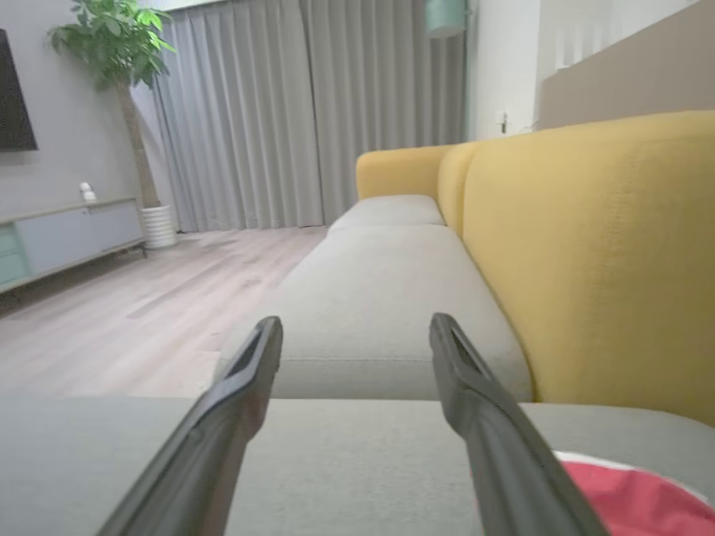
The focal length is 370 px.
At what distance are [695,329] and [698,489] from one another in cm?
22.2

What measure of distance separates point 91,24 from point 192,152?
4.294 ft

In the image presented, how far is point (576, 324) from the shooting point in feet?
1.649

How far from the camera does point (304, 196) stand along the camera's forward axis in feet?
12.567

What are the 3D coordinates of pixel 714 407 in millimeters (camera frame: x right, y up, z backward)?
(475, -184, -461)

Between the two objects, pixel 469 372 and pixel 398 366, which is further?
pixel 398 366

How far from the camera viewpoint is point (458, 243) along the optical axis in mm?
1284

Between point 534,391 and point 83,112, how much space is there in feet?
11.843

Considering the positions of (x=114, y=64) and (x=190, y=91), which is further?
(x=190, y=91)

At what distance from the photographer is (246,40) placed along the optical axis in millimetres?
3459

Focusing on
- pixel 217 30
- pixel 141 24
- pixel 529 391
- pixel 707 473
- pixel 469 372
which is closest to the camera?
pixel 469 372

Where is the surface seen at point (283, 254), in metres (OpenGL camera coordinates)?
(-0.561, 0.100, -2.782)

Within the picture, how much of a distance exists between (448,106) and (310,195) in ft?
5.055

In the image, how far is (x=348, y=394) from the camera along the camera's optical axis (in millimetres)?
589

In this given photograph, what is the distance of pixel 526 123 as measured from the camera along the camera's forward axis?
1.712m

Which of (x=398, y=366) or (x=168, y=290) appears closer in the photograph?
(x=398, y=366)

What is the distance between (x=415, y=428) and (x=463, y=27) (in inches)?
133.20

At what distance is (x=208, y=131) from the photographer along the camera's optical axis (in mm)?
3747

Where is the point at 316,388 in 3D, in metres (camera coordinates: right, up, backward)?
(-0.068, -0.204, -0.600)

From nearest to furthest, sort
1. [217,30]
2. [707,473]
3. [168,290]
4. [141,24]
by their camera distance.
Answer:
[707,473], [168,290], [141,24], [217,30]

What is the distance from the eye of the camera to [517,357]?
601 millimetres

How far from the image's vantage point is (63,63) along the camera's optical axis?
2694 mm

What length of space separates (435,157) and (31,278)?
2.659 m
